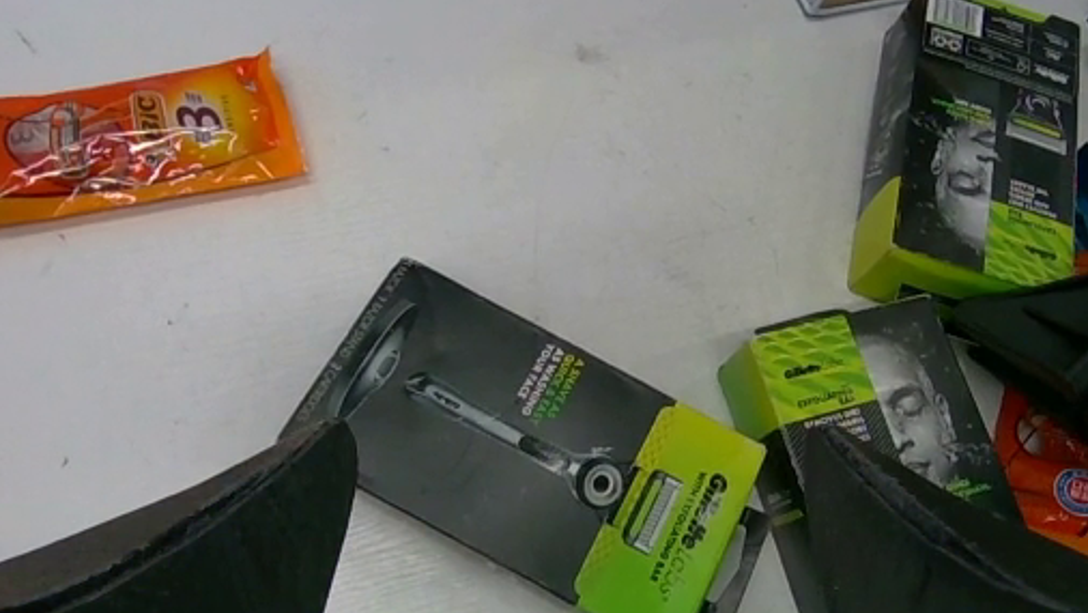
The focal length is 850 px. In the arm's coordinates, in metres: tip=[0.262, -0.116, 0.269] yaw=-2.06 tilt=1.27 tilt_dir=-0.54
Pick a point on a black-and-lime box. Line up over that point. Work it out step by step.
Black-and-lime box: pixel (603, 491)
Going straight down, the gripper lands at: (518, 568)
Error right in the picture: about 0.033 m
Error up in the picture: about 0.032 m
Picture right, in the arm's axes = (cos(yaw), sin(yaw)) = (cos(-2.06), sin(-2.06)) = (-0.470, -0.883)
Picture up, in the arm's axes = (-sin(yaw), cos(yaw)) = (0.883, -0.470)
Move = error right * picture right + error up * picture up = 0.033 * (-0.470, -0.883) + 0.032 * (0.883, -0.470) = (0.013, -0.044) m
New position = tip + move = (0.262, -0.116) + (0.013, -0.044) = (0.275, -0.160) m
Length of the move = sqrt(0.013^2 + (-0.044)^2) = 0.046 m
Lined up already (within 0.02 m)? 0.046 >= 0.02, so no
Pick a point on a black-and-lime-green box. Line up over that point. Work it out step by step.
Black-and-lime-green box: pixel (876, 373)
Going straight down, the gripper lands at: (518, 568)
Error right in the picture: about 0.157 m
Error up in the picture: about 0.092 m
Picture right, in the arm's axes = (cos(yaw), sin(yaw)) = (cos(-2.06), sin(-2.06)) = (-0.470, -0.883)
Picture up, in the arm's axes = (-sin(yaw), cos(yaw)) = (0.883, -0.470)
Move = error right * picture right + error up * picture up = 0.157 * (-0.470, -0.883) + 0.092 * (0.883, -0.470) = (0.007, -0.182) m
New position = tip + move = (0.262, -0.116) + (0.007, -0.182) = (0.269, -0.298) m
Length of the move = sqrt(0.007^2 + (-0.182)^2) = 0.182 m
Lined up already (within 0.02 m)? 0.182 >= 0.02, so no
